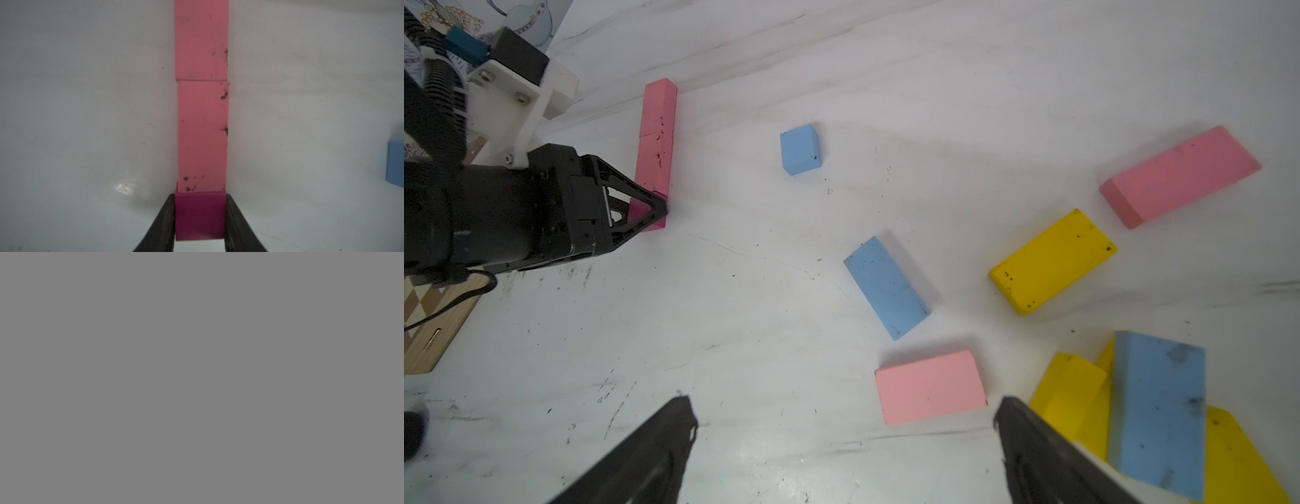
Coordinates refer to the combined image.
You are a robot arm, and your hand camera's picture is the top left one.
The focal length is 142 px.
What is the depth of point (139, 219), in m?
0.097
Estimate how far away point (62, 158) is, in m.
0.088
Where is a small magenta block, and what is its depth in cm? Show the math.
Pixel: (200, 215)
Edge pixels: (200, 192), (201, 240)
Apparent size = √((201 - 200)² + (240 - 192)²) = 48 px
Actual size ≈ 2.7 cm
Depth = focal length · actual size / apparent size = 142 · 2.7 / 48 = 8.0 cm
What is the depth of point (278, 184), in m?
0.101
